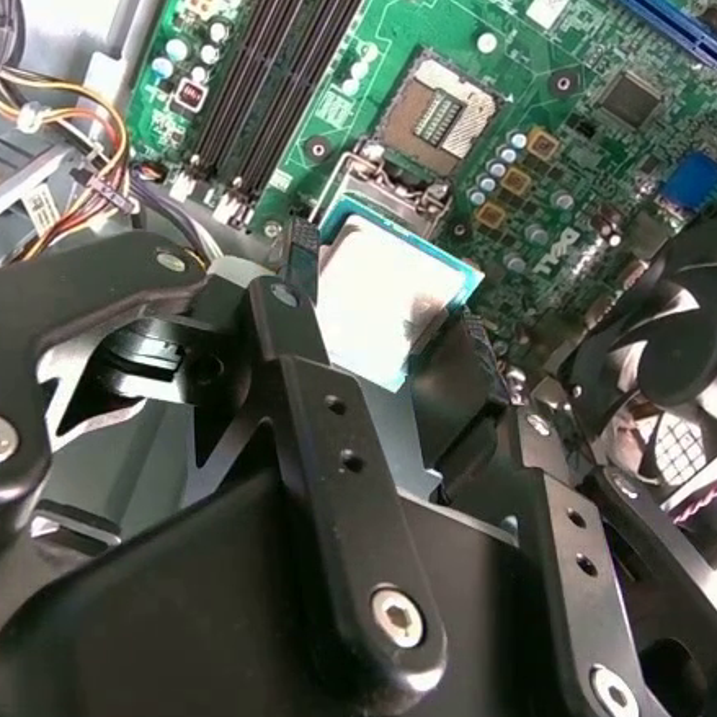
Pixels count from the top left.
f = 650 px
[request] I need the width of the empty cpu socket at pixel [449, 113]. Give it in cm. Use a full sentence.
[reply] The physical width of the empty cpu socket at pixel [449, 113] comes out to 4.0 cm.
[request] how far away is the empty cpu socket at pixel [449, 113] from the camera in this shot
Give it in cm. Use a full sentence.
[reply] The empty cpu socket at pixel [449, 113] sits 27.1 cm from the camera.
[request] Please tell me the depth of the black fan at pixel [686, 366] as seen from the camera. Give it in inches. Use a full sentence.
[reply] The black fan at pixel [686, 366] appears at a camera distance of 8.5 in.
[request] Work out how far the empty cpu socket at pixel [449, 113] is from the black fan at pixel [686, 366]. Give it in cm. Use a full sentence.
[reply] The real-world distance between the empty cpu socket at pixel [449, 113] and the black fan at pixel [686, 366] is approximately 13.8 cm.
